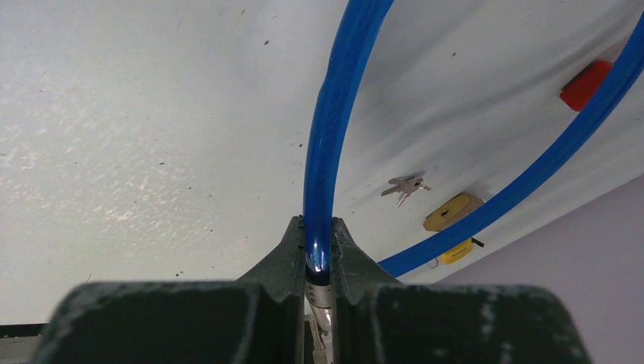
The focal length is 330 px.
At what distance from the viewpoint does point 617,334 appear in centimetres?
61.2

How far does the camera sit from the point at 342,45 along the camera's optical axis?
9.9 centimetres

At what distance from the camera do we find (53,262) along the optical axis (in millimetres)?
178

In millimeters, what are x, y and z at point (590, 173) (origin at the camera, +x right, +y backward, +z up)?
(386, -470, 13)

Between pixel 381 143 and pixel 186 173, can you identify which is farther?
pixel 381 143

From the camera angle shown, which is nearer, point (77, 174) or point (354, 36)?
point (354, 36)

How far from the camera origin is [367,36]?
3.91 inches

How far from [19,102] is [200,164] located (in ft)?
0.22

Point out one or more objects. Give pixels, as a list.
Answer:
- blue cable [326, 152]

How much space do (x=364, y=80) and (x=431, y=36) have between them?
3.6 cm

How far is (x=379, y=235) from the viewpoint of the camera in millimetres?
340

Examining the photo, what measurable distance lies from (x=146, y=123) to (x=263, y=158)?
0.06m

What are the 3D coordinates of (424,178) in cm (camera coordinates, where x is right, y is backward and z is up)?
(8.1, -26.7, 0.3)

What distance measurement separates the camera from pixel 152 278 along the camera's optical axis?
0.23 metres

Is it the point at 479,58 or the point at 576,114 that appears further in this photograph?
the point at 576,114

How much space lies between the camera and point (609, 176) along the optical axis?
529mm

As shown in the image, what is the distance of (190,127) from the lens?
0.14 metres

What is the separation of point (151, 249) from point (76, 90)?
12.3cm
